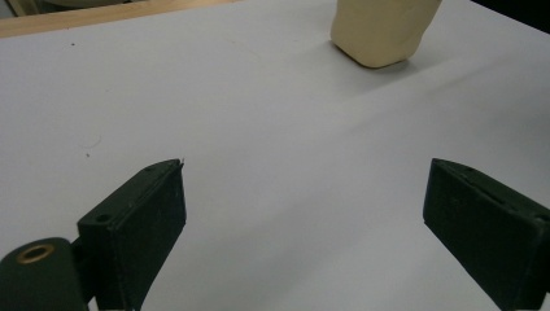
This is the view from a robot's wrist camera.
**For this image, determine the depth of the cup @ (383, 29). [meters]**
0.267 meters

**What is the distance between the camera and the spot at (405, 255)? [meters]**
0.172 meters

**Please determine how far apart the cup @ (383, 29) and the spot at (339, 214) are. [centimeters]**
18.9 centimeters

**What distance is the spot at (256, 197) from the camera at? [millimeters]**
189 millimeters

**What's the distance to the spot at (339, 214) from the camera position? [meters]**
0.187 meters

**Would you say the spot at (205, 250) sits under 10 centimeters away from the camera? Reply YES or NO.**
NO

